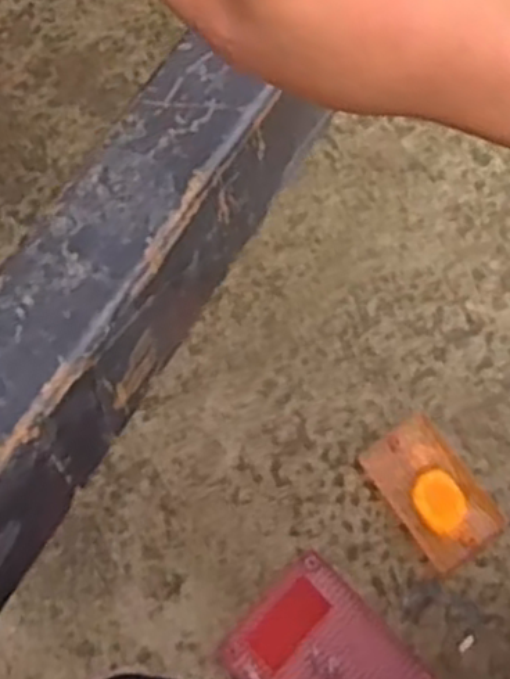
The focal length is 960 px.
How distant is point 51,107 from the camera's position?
1041 mm

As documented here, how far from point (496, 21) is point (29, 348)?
255 mm

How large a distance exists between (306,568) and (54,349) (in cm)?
51.6

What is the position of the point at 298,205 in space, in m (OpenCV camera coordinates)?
(0.045, -0.141, 1.002)

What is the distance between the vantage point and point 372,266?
0.976 metres

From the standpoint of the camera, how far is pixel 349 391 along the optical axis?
937 mm

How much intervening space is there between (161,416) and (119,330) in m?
0.509

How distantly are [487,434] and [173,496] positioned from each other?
29.1 cm

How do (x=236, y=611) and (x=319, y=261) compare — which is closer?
(x=236, y=611)

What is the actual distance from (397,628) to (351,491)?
4.57 inches

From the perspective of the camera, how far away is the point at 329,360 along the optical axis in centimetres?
94.6

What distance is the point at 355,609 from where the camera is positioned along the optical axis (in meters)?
0.871

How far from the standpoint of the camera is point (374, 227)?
0.989m

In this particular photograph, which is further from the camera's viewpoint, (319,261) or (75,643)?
(319,261)

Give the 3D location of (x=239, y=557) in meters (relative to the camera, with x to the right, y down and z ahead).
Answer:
(-0.016, 0.186, 0.894)

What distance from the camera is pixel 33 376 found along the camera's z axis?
1.365 feet

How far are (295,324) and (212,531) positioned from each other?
0.678 ft

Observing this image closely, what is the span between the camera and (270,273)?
0.977 metres

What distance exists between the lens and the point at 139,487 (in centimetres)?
91.6

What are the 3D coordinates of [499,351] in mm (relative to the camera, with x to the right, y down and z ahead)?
(232, 8, 947)
